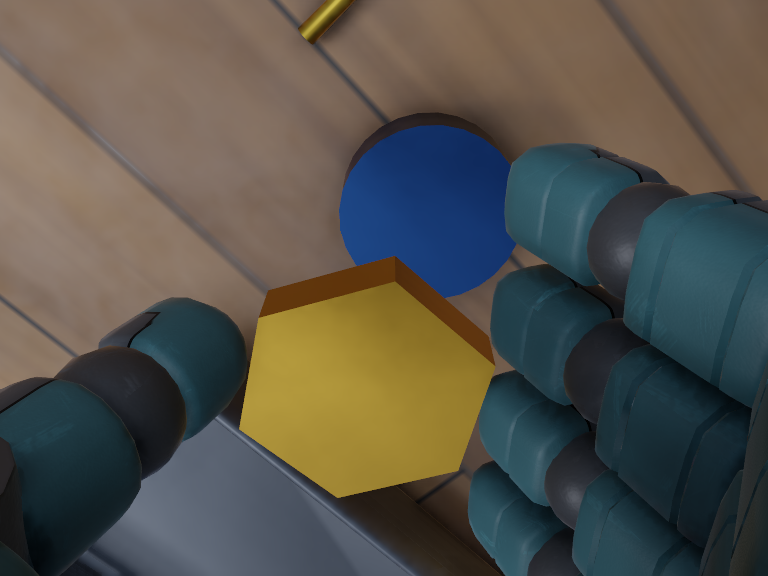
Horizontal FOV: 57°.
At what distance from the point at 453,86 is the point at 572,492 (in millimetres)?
178

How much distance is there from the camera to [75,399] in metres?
0.128

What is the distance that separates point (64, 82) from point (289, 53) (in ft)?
0.292

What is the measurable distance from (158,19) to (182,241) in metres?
0.090

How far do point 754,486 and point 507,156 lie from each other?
23.3 cm

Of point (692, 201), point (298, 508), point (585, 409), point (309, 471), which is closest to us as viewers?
point (692, 201)

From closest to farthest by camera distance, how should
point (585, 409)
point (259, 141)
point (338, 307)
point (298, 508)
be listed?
point (585, 409), point (338, 307), point (259, 141), point (298, 508)

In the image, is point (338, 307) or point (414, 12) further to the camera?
point (414, 12)

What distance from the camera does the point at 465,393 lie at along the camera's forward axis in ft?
0.571

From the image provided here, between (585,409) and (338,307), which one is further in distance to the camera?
(338,307)

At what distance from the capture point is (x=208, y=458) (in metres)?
0.351

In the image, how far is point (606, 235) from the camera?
12.5cm

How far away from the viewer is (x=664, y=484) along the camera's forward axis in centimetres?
12.0

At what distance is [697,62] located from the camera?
274mm

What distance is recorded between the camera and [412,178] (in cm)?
27.1

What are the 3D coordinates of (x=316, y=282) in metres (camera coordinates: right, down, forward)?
(-0.016, -0.001, 0.173)

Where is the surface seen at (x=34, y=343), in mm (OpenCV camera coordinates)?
(-161, 26, 329)

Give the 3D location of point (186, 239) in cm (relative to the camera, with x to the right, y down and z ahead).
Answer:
(-8.5, -2.1, 30.6)

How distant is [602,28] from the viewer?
0.269m

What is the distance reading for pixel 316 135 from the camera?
286mm

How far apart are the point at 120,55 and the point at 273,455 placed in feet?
0.555

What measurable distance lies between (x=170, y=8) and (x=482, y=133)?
12.6 centimetres
